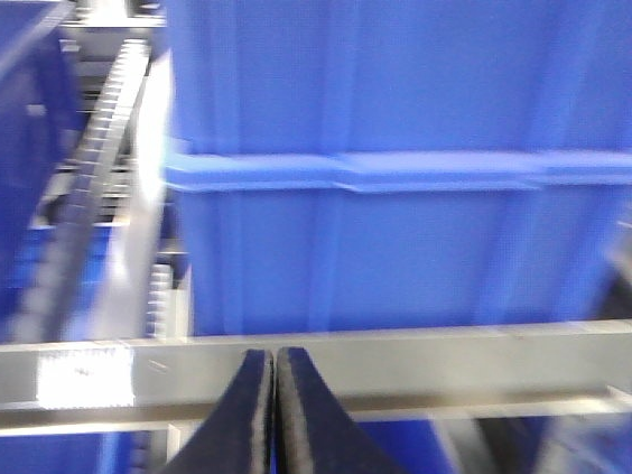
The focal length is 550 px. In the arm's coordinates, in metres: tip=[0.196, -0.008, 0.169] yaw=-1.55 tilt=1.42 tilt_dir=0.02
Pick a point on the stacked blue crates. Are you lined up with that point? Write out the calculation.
Stacked blue crates: pixel (397, 101)
Spot straight below the gripper: (274, 387)
Gap right in the picture: about 0.083 m
Gap up in the picture: about 0.274 m
Picture right, in the arm's axes = (cos(yaw), sin(yaw)) = (cos(-1.55), sin(-1.55)) = (0.021, -1.000)
Picture up, in the arm's axes = (-sin(yaw), cos(yaw)) = (1.000, 0.021)
Move = gap right * picture right + gap up * picture up = 0.083 * (0.021, -1.000) + 0.274 * (1.000, 0.021) = (0.276, -0.077) m
Target = tip + move = (0.196, -0.008) + (0.276, -0.077) = (0.472, -0.085) m
Length of the move = sqrt(0.276^2 + (-0.077)^2) = 0.287 m
Lined up (within 0.02 m)? 0.287 >= 0.02, so no
